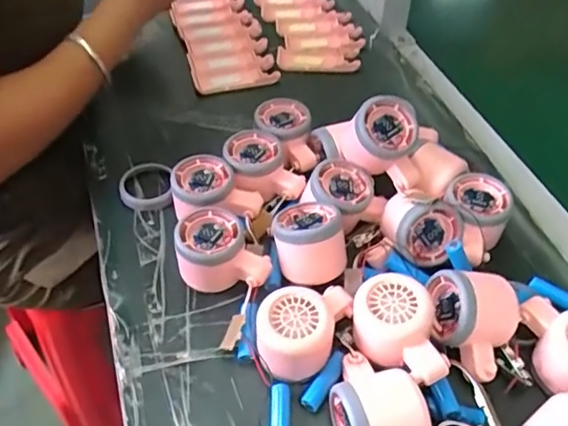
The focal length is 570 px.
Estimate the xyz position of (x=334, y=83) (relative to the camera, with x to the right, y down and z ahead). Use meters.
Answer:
(0.060, -0.155, 0.676)

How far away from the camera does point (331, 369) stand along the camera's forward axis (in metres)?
0.432

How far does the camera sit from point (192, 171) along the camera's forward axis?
53.0 centimetres

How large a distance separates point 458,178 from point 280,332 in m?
0.225

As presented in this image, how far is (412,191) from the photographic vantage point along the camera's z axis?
0.513 meters

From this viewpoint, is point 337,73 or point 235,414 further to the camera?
point 337,73

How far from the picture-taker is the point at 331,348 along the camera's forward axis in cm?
43.4

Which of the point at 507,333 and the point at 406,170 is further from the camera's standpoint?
the point at 406,170

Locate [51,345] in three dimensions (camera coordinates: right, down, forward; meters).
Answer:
(-0.417, 0.237, 1.014)

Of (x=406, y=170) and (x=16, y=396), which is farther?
(x=16, y=396)

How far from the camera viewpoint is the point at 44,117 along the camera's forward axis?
518mm

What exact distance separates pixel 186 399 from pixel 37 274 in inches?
14.37

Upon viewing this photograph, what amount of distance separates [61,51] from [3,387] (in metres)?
0.937

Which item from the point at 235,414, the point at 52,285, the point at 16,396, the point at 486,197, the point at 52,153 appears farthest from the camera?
the point at 16,396

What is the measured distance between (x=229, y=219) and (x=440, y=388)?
0.707ft

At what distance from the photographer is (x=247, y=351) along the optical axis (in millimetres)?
446

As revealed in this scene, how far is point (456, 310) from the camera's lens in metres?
0.428

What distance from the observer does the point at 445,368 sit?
0.399m

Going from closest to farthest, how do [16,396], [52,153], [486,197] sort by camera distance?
[486,197] → [52,153] → [16,396]

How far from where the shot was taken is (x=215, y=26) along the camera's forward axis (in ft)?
2.465

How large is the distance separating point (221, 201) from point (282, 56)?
0.888 feet

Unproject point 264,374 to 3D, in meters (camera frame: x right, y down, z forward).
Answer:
(-0.015, 0.124, 0.438)
